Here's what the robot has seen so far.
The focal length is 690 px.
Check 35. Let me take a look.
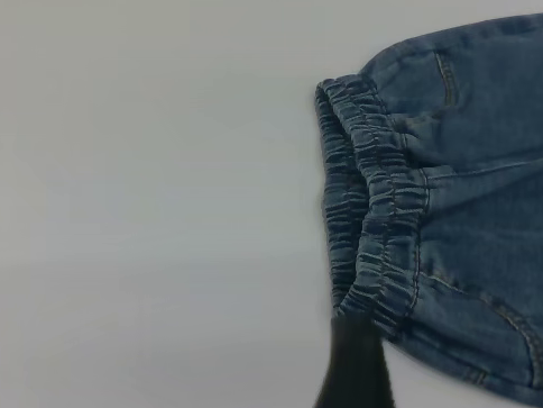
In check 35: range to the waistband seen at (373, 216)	19.5 inches
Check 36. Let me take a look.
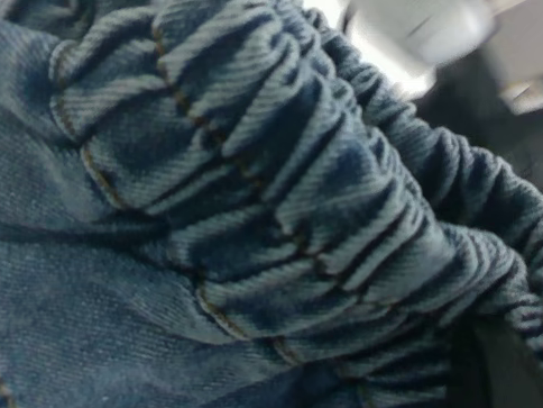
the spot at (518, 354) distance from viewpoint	4.1 inches
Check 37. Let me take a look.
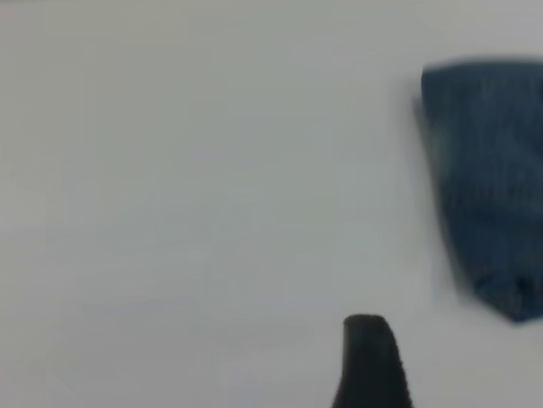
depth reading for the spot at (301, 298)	21.1 inches
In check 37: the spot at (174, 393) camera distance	19.1 inches
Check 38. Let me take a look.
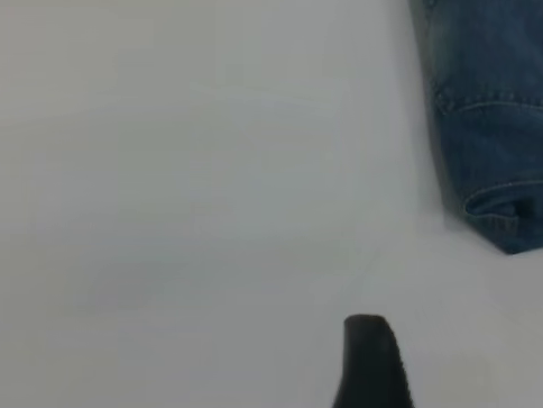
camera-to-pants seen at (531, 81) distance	18.9 inches
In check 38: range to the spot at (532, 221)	18.1 inches
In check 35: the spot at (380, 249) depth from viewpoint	18.9 inches
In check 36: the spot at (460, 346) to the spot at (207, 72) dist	2.3 inches
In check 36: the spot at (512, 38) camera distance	54.1 inches
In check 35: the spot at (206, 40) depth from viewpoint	24.8 inches
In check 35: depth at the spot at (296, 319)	18.5 inches
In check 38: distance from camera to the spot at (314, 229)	17.9 inches
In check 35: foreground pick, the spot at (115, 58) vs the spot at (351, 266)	the spot at (351, 266)
